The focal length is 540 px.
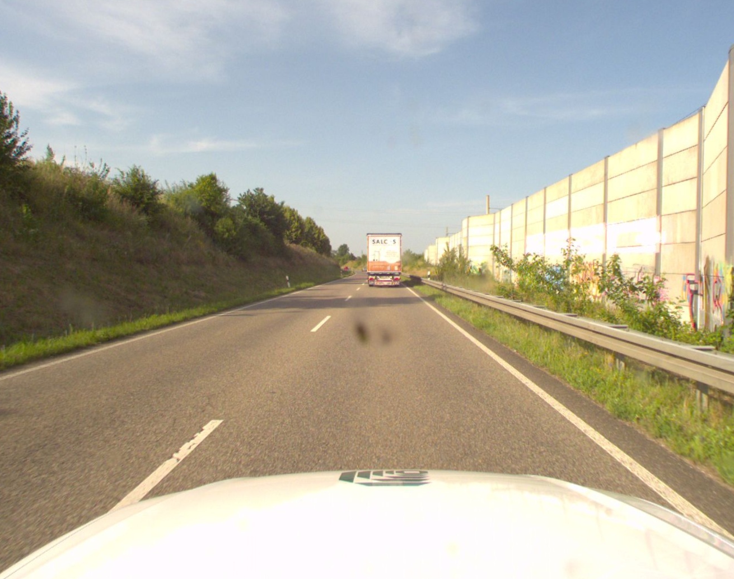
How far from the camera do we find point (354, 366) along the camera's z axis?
835 centimetres

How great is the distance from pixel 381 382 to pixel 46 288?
13.3m

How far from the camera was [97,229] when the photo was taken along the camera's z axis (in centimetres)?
2554

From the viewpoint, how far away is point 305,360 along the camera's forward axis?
899cm

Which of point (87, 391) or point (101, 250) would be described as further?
point (101, 250)

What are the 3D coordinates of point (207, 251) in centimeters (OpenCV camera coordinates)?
(-1118, -270, 3821)

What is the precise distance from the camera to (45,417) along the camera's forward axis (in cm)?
568

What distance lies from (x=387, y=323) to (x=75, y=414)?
9721 mm

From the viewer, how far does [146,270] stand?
2485 cm

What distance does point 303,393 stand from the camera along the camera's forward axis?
21.9 ft

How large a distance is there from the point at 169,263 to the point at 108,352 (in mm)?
19365

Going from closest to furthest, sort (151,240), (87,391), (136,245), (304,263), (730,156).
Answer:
(87,391), (730,156), (136,245), (151,240), (304,263)

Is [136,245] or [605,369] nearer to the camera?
[605,369]

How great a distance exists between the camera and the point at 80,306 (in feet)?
54.4

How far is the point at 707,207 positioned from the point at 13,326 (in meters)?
18.5

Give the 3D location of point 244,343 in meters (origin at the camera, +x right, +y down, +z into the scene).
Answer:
(-2.49, 1.07, 11.19)

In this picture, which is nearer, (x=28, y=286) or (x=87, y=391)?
(x=87, y=391)

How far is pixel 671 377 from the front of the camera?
240 inches

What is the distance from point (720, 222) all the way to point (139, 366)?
1335cm

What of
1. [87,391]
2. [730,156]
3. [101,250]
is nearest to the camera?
[87,391]

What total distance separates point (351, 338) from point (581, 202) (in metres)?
19.7

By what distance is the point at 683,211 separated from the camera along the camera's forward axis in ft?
57.0

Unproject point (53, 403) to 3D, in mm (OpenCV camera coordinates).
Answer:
(-3566, 1264, 6307)
